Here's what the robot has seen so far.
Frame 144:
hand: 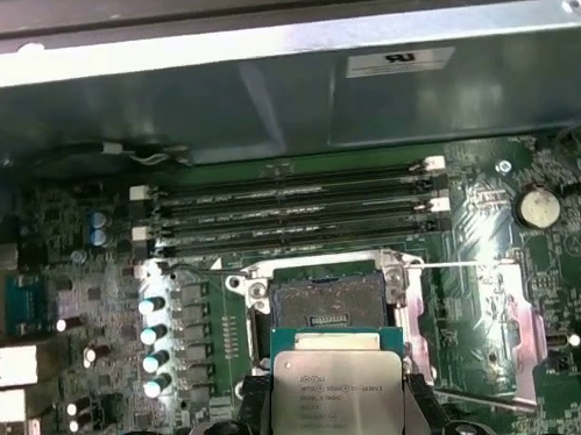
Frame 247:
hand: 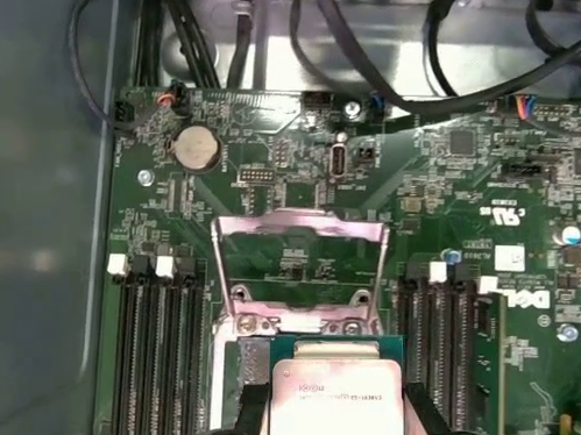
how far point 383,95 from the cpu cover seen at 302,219 ~6.8 centimeters
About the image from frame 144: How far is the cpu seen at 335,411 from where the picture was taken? ~14.9 centimeters
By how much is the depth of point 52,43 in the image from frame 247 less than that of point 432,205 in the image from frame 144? 5.1 centimeters
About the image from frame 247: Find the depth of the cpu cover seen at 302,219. ~15.9 centimeters
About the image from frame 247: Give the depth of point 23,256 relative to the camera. ~16.1 centimeters
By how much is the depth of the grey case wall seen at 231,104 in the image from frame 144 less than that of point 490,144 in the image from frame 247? 5.1 centimeters
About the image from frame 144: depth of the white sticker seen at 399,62 ~13.4 centimeters
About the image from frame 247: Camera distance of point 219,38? ~23.9 centimeters
